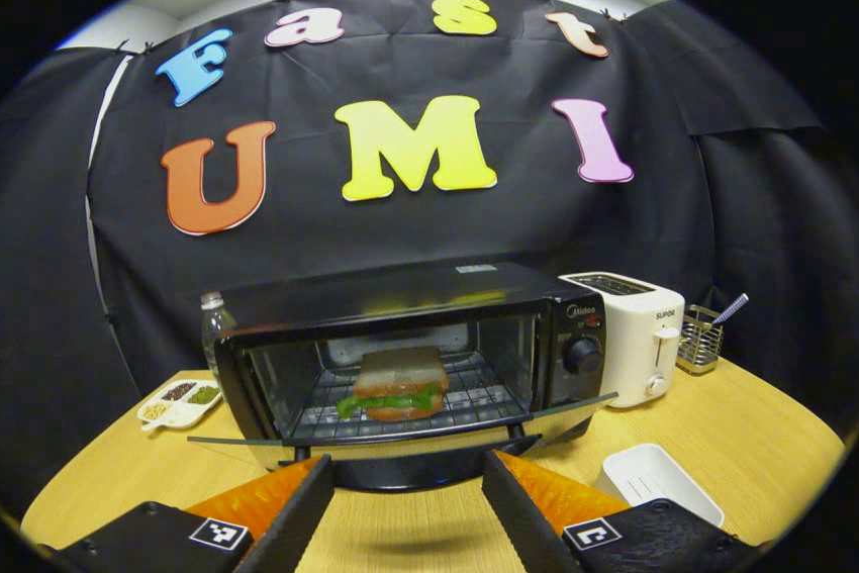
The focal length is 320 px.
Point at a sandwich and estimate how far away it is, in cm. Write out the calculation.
Position in the image: (401, 386)
Opposite edges: (353, 387), (449, 380)
Size in pixels = √((449 - 353)² + (387 - 380)²) = 96 px
Actual size ≈ 9.9 cm
Depth = focal length · actual size / size in pixels = 320 · 9.9 / 96 = 33.0 cm
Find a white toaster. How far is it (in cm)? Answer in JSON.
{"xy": [644, 307], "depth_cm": 28.0}
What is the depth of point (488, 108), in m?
0.591
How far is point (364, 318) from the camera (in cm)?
22.3
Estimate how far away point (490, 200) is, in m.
0.638
